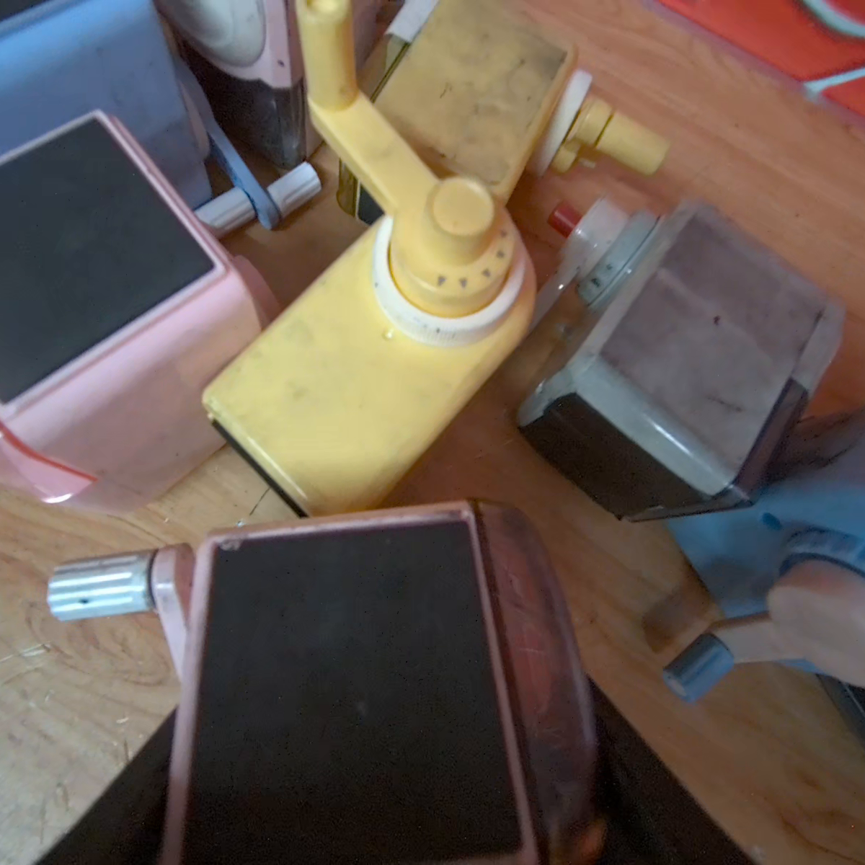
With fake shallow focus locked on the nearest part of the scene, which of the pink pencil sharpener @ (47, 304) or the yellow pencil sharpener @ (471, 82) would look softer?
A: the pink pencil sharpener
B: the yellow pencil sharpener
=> B
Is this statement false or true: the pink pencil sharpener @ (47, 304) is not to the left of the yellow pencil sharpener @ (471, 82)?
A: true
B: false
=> B
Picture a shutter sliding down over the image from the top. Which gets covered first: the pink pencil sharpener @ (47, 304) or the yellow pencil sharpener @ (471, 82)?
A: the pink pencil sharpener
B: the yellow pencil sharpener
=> B
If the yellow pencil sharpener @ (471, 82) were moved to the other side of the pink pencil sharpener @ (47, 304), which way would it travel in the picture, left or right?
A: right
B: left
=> B
